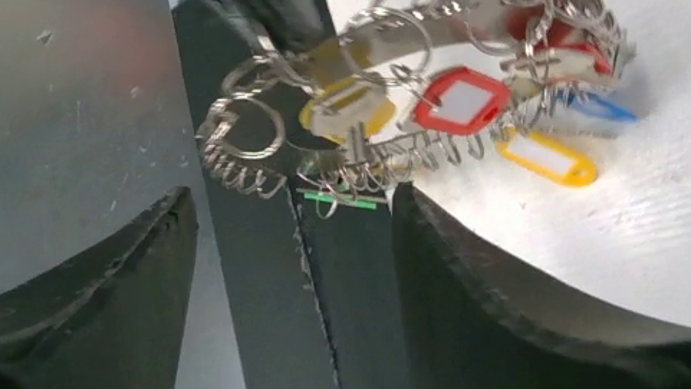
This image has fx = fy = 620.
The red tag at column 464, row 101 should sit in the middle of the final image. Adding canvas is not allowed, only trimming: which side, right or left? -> left
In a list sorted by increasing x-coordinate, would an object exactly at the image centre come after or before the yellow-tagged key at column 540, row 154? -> before
